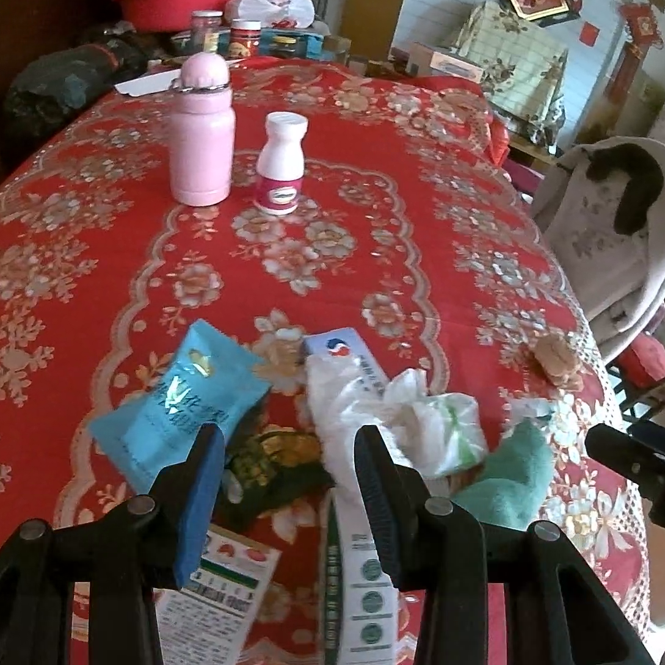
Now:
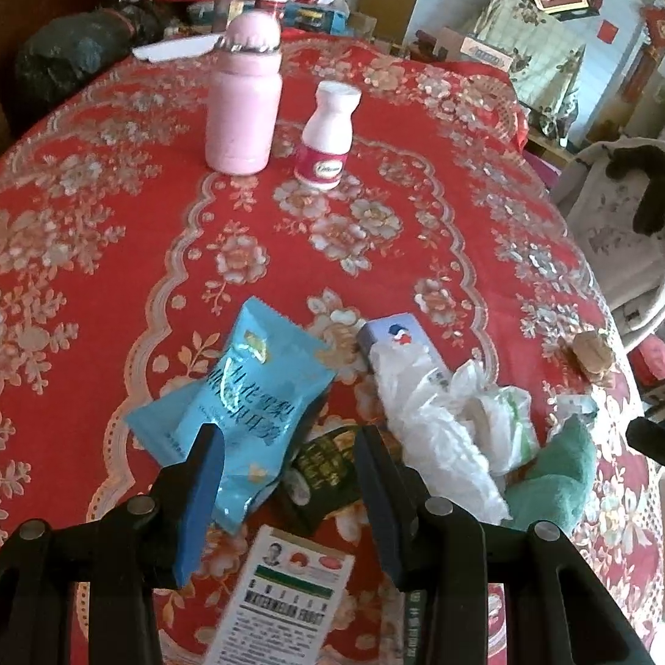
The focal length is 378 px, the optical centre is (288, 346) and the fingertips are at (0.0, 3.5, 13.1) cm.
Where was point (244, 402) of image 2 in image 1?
[186, 411]
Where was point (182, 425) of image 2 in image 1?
[130, 431]
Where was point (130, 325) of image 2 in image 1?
[97, 347]
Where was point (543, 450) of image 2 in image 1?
[492, 454]
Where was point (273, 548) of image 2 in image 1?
[206, 539]
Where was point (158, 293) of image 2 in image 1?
[122, 318]
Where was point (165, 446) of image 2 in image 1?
[116, 448]
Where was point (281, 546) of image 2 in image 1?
[212, 537]
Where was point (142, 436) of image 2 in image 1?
[102, 442]
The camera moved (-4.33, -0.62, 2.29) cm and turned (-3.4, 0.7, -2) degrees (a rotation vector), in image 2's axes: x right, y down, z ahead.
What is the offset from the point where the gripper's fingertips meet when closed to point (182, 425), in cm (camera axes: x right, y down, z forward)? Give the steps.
Same point in image 1: (130, 431)
Lens distortion: too large to triangulate
Estimated depth ≈ 18.5 cm
Right of the camera ≈ -5.4 cm
Down from the camera ≈ 4.1 cm
Offset = (right, down, depth) − fingertips = (-5.4, 4.1, 18.5) − (0.0, 3.5, 13.1) = (-5.4, 0.6, 5.4) cm
Between the fingers? no
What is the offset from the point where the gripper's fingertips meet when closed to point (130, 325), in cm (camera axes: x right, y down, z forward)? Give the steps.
Same point in image 1: (97, 347)
Lens distortion: too large to triangulate
Estimated depth ≈ 24.3 cm
Right of the camera ≈ -10.8 cm
Down from the camera ≈ -1.4 cm
Offset = (right, down, depth) − fingertips = (-10.8, -1.4, 24.3) − (0.0, 3.5, 13.1) = (-10.8, -4.9, 11.2) cm
Between the fingers? no
